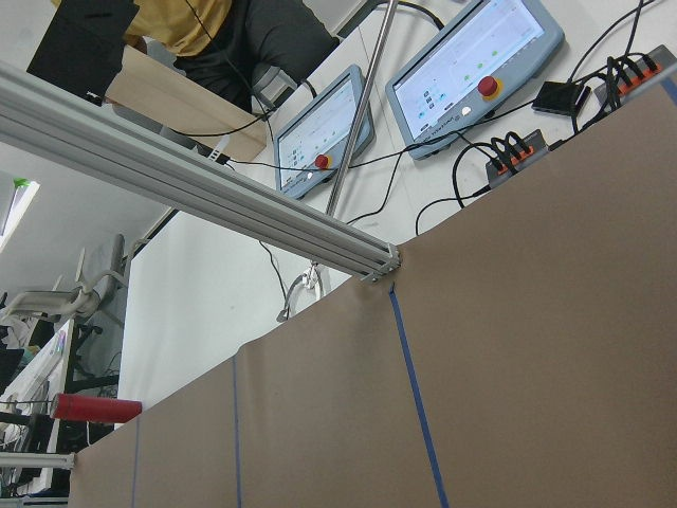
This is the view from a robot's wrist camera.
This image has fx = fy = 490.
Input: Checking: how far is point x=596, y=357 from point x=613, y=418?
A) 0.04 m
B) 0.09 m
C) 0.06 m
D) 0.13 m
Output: C
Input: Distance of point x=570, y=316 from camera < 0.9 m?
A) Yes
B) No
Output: A
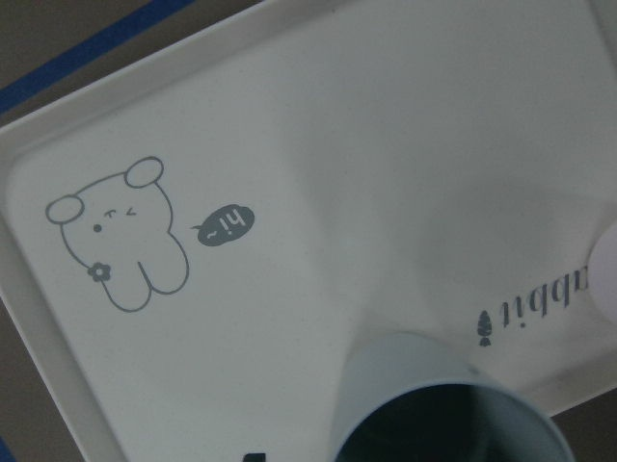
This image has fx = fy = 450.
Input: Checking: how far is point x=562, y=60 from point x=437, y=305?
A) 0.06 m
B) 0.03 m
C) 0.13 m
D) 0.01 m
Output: C
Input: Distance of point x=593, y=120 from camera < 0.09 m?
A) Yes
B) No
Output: B
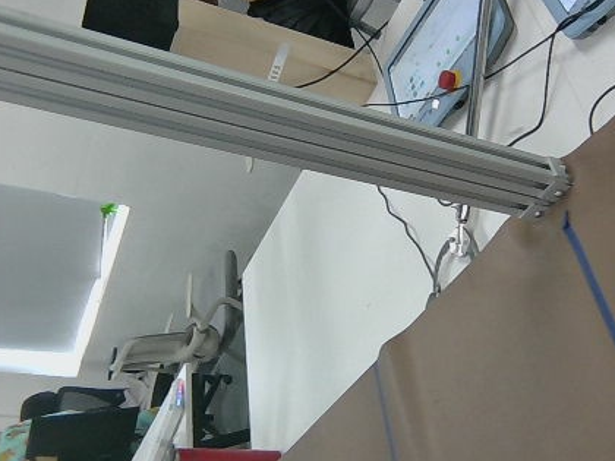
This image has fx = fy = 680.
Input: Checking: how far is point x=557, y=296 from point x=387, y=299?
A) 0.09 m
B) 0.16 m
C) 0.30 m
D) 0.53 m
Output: D
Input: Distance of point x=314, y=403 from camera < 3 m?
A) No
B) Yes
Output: B
